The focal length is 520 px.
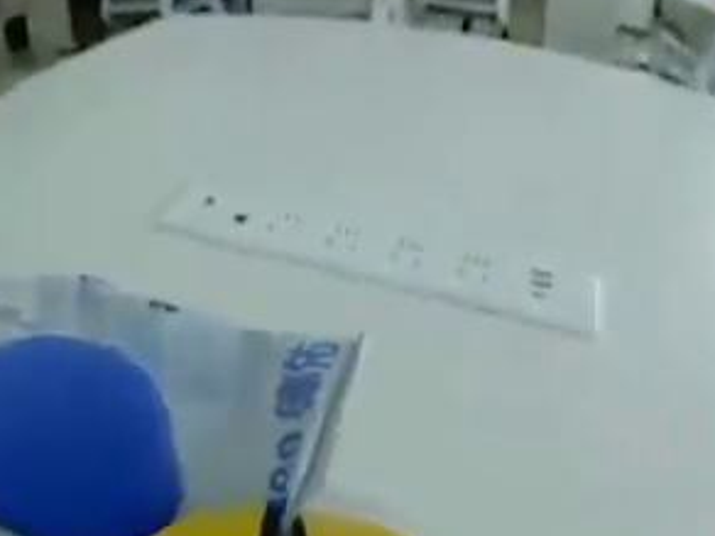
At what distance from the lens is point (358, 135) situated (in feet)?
1.474

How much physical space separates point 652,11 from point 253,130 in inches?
109.79

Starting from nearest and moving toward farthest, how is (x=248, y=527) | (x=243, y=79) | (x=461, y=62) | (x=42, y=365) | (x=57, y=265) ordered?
(x=248, y=527)
(x=42, y=365)
(x=57, y=265)
(x=243, y=79)
(x=461, y=62)

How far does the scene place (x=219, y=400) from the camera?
5.99 inches

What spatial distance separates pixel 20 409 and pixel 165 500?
0.067 metres

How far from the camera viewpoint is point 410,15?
2663 mm

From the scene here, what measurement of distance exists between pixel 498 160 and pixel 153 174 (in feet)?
0.938

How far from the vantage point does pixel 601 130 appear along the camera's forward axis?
0.495 metres

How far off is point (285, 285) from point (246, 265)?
3.1 centimetres

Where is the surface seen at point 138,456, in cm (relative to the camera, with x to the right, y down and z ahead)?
(-6.3, 5.6, 13.7)

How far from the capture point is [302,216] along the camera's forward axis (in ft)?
1.143

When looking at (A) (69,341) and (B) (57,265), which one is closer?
(A) (69,341)

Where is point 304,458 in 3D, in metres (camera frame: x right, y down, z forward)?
(-0.013, 0.049, 0.126)

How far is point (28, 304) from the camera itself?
0.179 metres

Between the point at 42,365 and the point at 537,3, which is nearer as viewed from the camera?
the point at 42,365

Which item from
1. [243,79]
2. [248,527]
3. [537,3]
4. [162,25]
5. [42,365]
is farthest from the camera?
[537,3]

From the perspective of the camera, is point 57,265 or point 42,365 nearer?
point 42,365

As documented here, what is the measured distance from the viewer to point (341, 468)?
20.8 centimetres

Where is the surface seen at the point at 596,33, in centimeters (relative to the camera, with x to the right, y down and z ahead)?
(131.3, -123.7, 237.2)

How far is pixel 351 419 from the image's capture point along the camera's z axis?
0.227 meters

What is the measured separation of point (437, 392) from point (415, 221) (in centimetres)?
14.1

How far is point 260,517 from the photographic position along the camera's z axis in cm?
10.0

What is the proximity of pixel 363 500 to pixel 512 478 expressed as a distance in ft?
0.215
